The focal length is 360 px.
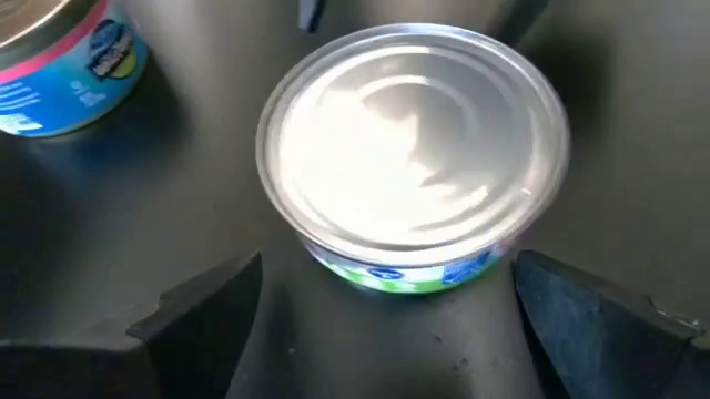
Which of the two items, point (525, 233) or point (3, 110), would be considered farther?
point (3, 110)

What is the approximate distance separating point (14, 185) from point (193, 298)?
13.6 centimetres

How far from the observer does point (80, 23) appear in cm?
14.3

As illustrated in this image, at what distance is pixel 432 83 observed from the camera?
0.324 ft

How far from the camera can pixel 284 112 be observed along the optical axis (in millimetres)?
100

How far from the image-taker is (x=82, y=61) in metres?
0.148

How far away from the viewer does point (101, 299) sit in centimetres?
12.0

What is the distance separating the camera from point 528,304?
9.9 centimetres

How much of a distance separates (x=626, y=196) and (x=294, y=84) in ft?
0.359

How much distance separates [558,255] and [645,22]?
114 millimetres

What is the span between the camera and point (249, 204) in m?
0.130

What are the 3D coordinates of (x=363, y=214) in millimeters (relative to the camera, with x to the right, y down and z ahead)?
(1, 3, 87)

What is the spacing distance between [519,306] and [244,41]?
16.4cm

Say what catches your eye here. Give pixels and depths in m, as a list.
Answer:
- blue-and-pink-labelled tin [67, 55]: 0.142 m

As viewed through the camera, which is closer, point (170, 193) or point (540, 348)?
point (540, 348)

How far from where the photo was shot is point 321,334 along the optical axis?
0.107 m

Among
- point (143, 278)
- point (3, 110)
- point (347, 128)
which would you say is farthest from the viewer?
point (3, 110)

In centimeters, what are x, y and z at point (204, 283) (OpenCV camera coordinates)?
(-3.5, 1.8, 8.1)
